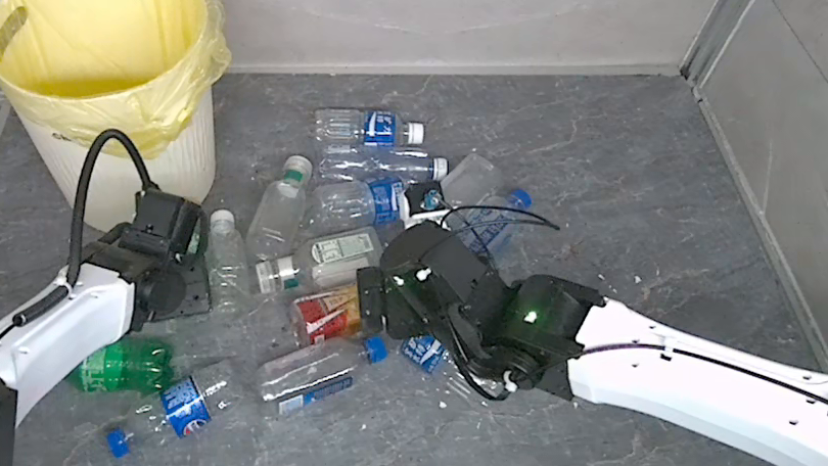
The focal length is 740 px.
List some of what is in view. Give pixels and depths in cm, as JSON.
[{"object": "Pepsi bottle blue cap", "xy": [185, 406], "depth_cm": 82.7}]
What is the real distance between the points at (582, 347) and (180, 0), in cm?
63.0
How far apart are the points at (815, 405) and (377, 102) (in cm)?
80.4
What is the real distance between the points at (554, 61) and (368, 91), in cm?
32.8
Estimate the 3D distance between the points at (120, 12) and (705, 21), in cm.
91.3
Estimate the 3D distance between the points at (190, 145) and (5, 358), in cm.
47.3
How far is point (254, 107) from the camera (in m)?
1.19
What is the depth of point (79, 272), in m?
0.62
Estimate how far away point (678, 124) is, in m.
1.17
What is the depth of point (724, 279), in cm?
99.9
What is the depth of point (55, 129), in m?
0.83
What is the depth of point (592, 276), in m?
1.00
